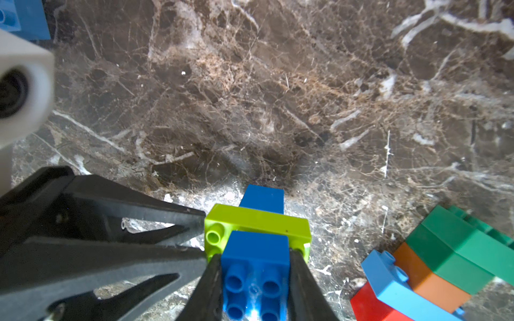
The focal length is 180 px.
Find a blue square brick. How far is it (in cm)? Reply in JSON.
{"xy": [263, 198], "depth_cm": 14.0}
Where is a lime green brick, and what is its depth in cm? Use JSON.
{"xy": [227, 218], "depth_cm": 11.0}
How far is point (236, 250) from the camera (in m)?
0.087
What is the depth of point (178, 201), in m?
0.176
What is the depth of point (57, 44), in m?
0.154
